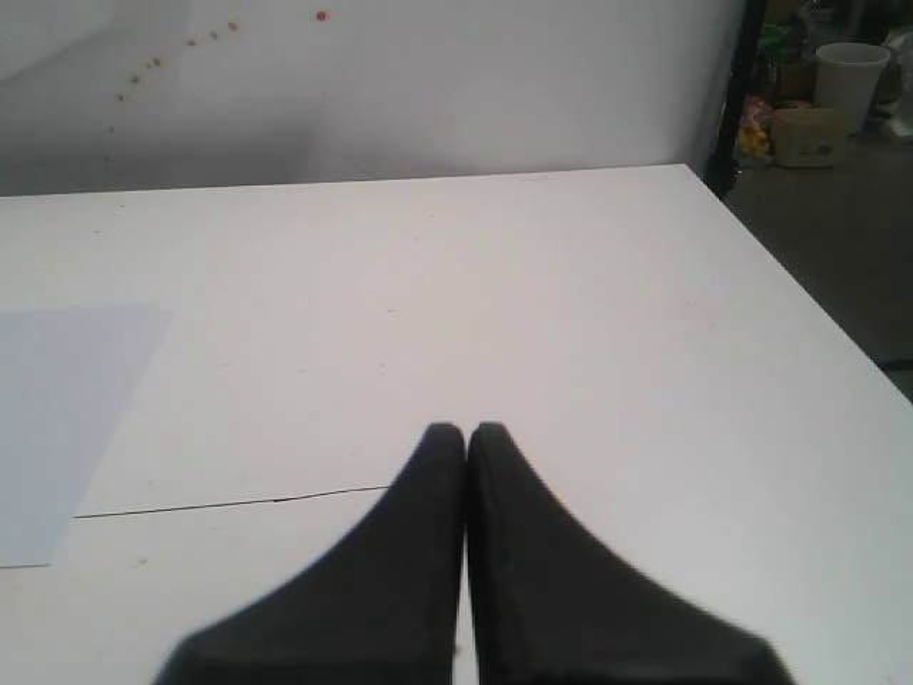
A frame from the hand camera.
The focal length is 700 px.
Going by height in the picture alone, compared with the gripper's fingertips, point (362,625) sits lower.
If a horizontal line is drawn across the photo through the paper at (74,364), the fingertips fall below it.
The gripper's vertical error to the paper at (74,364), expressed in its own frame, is 11.0 centimeters down.
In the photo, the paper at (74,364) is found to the left of the gripper.
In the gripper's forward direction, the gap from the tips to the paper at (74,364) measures 30.5 centimeters.
